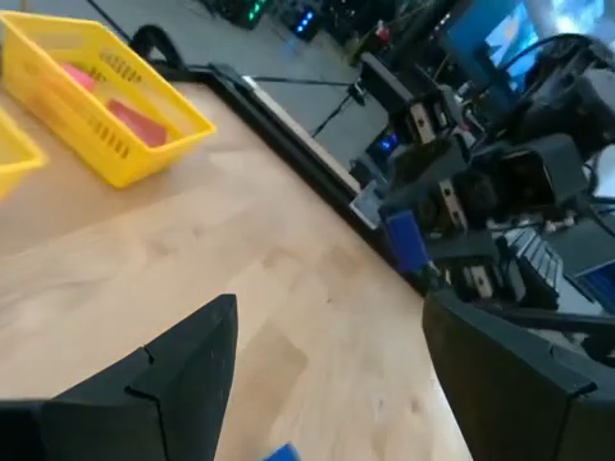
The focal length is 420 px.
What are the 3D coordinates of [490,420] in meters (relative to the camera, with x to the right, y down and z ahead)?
(0.034, 0.035, 0.077)

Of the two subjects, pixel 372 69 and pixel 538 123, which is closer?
pixel 538 123

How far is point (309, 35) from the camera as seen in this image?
541.3cm

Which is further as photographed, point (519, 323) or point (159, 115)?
point (519, 323)

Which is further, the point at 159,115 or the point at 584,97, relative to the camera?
the point at 159,115

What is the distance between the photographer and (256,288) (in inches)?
14.29

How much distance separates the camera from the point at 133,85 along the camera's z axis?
393 millimetres

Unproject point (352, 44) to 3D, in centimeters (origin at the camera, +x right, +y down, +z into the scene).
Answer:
(60.6, -250.7, 562.9)

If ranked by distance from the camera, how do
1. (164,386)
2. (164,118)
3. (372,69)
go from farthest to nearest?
(372,69), (164,118), (164,386)

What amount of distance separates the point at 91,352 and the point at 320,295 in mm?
240

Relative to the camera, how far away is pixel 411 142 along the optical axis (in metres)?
0.362

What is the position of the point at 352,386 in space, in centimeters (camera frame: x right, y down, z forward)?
(3.9, 13.4, 35.8)

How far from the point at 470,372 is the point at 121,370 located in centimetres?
6.5

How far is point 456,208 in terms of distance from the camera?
34.4cm

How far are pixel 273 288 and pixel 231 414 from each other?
13.6 centimetres

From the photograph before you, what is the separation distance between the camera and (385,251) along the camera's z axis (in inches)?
23.18

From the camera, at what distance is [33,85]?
0.305m

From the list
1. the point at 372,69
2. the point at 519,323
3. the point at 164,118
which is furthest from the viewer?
the point at 372,69

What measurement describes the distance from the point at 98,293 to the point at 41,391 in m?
0.070

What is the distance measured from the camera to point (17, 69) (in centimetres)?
30.4

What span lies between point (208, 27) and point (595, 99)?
381.2cm

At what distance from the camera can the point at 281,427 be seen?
0.914ft

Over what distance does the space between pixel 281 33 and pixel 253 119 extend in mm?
5062
